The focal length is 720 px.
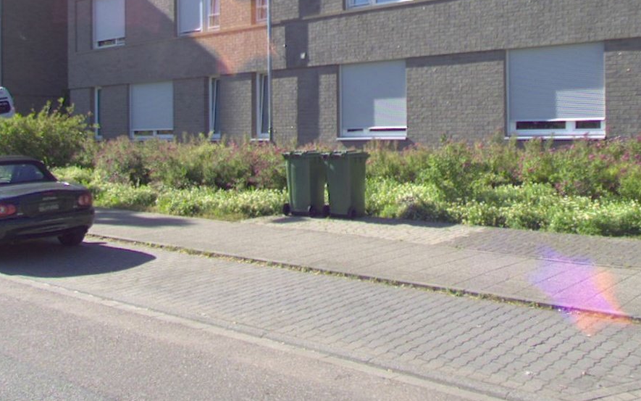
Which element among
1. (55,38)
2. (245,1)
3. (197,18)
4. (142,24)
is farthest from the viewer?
(55,38)

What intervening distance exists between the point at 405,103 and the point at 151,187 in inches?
245

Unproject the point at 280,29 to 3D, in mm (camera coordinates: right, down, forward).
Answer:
(-1058, -4437, 18917)

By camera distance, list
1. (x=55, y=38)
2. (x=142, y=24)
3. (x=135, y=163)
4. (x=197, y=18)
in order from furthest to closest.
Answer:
(x=55, y=38) → (x=142, y=24) → (x=197, y=18) → (x=135, y=163)

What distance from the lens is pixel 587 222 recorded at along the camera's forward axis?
9.78m

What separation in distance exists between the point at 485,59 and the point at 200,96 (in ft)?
30.3

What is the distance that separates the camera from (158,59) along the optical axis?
22356 mm

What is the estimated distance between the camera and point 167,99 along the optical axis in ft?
73.8

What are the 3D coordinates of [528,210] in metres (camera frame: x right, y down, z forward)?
(2.95, 0.13, 10.40)

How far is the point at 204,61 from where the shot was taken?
20974 mm

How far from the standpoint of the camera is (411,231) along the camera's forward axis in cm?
1000

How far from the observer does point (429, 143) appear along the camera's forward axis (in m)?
16.4

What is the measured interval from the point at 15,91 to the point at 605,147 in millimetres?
26652

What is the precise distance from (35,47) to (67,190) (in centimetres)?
2582

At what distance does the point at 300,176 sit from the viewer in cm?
1171

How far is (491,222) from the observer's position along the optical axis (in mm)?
10573

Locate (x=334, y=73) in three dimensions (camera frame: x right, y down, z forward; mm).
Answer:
(344, -3098, 18005)

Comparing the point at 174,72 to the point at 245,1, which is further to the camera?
the point at 174,72

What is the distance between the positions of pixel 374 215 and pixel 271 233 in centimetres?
232

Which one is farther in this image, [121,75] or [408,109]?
[121,75]

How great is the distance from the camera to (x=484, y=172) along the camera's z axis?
37.6 ft

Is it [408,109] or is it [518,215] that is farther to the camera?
[408,109]

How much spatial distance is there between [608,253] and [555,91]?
7.12m
